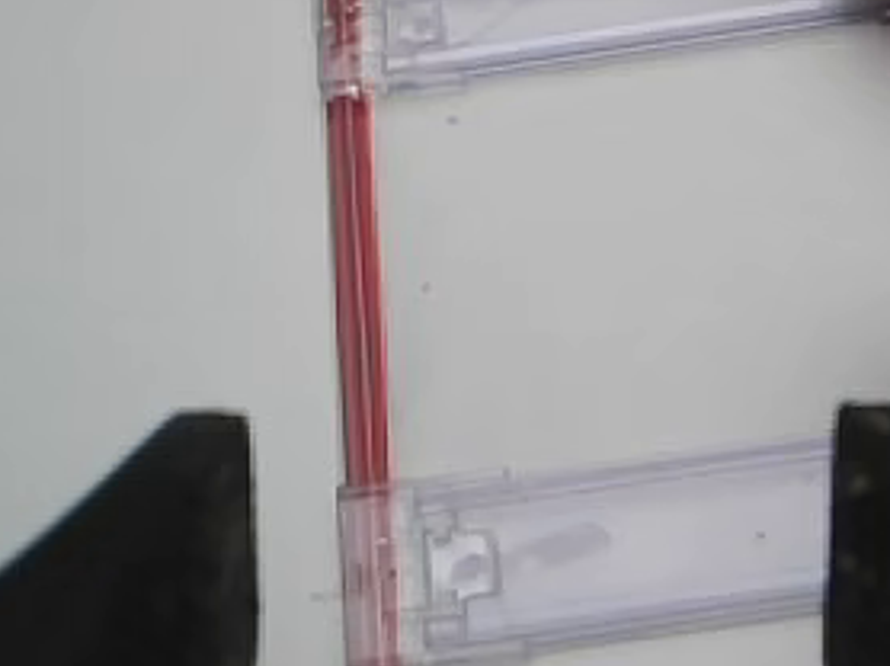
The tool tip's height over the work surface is 208 millimeters.
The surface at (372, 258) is 0 millimeters above the work surface.
